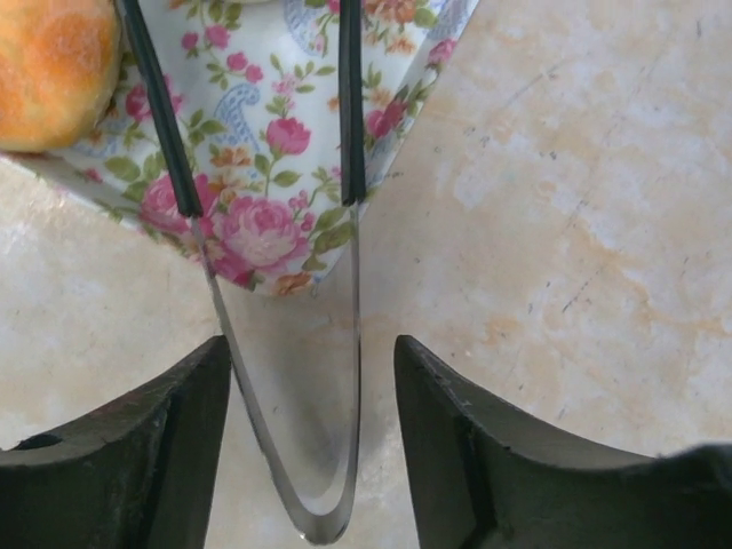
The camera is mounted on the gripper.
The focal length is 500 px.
After mirroring the image top-to-bottom, is the orange sugared bun on the right or left side? Return JSON. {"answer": "left"}
Were the orange sugared bun moved across to the gripper's other side, would it appear left of the gripper in the image? Return JSON. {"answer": "no"}
